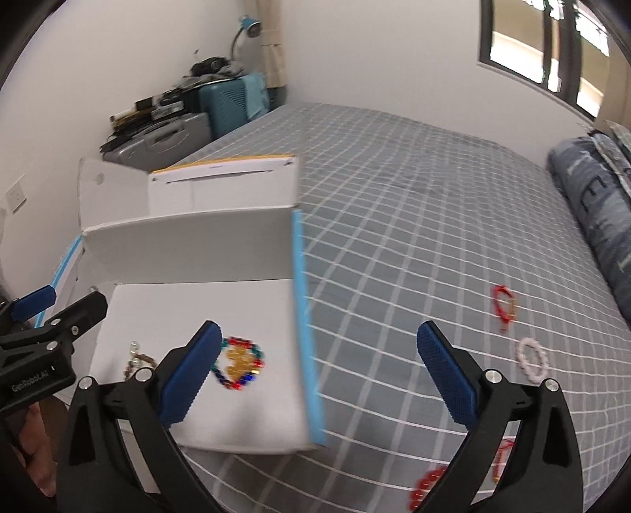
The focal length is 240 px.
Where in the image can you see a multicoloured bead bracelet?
(238, 366)

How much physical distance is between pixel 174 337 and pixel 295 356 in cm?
16.1

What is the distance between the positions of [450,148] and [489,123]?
31.0cm

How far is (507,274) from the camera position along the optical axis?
36.0 centimetres

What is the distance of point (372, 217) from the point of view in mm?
471

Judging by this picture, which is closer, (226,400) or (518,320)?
(226,400)

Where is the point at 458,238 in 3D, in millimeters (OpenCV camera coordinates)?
(274, -38, 436)

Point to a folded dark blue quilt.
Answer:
(591,190)

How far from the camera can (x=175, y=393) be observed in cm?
6.1

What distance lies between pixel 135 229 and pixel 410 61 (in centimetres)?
118.0

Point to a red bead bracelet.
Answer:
(428,482)

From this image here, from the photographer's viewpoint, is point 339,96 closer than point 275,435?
No

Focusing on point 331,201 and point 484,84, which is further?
point 484,84

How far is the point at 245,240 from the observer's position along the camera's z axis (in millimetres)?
282

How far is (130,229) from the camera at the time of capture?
0.794 feet

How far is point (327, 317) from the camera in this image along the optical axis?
29.7cm

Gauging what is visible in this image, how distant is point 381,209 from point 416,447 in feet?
1.428

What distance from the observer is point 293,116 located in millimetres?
973

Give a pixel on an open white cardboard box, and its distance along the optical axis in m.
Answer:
[189, 252], 0.284 m

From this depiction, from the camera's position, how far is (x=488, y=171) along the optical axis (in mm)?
705

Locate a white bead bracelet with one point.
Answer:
[532,357]

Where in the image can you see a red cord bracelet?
(503, 306)

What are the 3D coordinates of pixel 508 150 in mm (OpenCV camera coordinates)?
(865, -496, 798)
